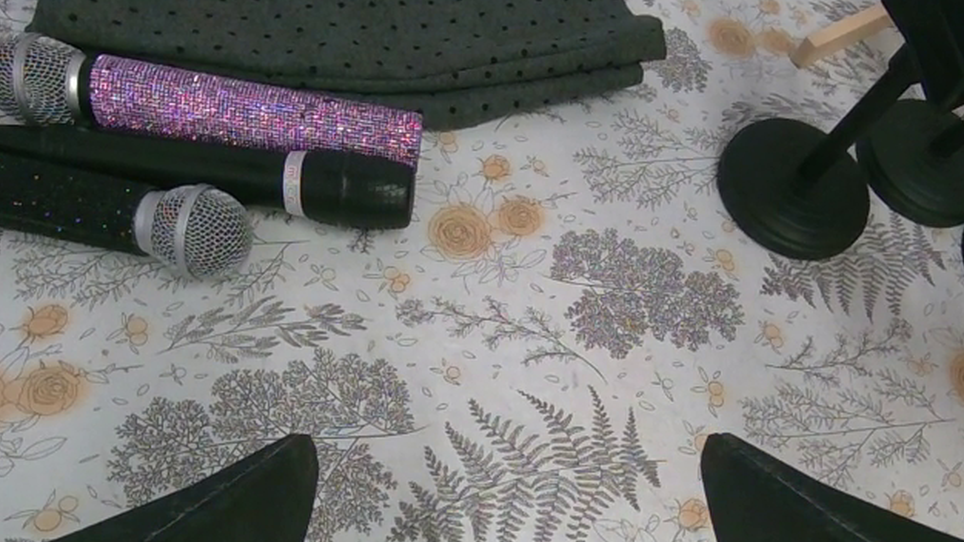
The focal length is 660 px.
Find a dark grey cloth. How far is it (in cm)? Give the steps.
Location: (468, 50)
Opposite edges: (119, 54), (664, 54)
Size in pixels = 664 - 119 = 545 px
Physical size ~ 34.4 cm
Distance from the camera = focal length * physical size / size in pixels = 660 * 34.4 / 545 = 41.7 cm
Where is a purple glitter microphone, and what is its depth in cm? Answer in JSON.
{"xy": [51, 83], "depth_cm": 35.4}
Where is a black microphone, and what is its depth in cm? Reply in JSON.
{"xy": [345, 188], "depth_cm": 36.8}
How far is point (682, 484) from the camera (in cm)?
38.9
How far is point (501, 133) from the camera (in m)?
0.45
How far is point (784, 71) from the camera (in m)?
0.52
